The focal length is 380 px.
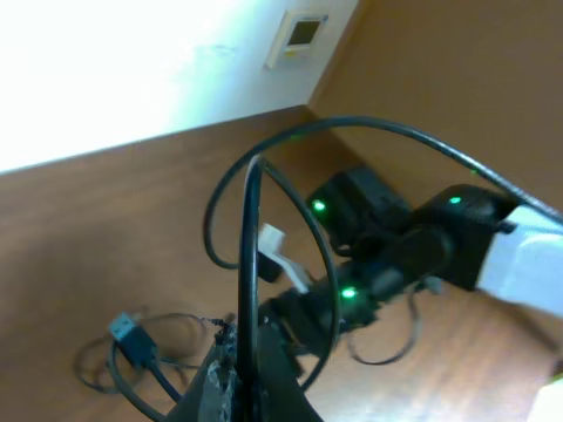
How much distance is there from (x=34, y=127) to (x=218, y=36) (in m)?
0.338

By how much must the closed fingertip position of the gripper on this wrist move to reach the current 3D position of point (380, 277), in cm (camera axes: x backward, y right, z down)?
(-24.7, 9.4, 2.4)

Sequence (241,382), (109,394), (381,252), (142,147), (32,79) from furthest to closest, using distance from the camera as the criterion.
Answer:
(142,147) > (32,79) > (109,394) > (381,252) > (241,382)

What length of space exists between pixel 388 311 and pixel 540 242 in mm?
467

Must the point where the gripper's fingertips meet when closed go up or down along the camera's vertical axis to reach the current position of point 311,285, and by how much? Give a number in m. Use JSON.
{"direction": "down", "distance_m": 0.038}

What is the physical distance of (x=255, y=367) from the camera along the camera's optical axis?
0.236ft

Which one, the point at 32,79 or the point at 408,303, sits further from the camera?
the point at 408,303

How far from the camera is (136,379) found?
454 millimetres

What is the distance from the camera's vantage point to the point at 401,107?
88.9 cm

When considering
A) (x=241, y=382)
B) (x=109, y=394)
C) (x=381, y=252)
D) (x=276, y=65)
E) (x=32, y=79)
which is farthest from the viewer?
(x=276, y=65)

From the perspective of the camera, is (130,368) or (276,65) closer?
(130,368)

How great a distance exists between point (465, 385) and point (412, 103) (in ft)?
1.882

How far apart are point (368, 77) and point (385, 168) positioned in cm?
22.1

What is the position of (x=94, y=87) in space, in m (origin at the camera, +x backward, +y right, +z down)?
(-0.566, -0.289, -0.191)

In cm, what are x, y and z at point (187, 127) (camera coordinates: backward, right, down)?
(-78.6, -19.9, -17.6)

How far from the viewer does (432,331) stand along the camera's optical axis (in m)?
0.706

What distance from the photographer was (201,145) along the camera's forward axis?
78.1cm

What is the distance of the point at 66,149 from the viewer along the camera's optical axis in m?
0.616

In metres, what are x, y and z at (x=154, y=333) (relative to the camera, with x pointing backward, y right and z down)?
(-0.500, -0.171, 0.165)

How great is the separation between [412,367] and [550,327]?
1.298ft

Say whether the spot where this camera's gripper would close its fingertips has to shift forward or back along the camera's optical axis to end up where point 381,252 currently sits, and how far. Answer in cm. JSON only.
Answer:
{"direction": "forward", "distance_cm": 25.0}

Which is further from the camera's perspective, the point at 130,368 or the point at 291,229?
the point at 291,229

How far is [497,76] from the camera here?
0.741 meters

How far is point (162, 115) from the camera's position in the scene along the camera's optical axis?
2.340 ft

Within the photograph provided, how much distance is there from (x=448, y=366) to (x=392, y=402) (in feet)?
0.498

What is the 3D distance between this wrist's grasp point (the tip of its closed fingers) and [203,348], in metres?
0.457

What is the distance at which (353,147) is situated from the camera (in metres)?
1.002
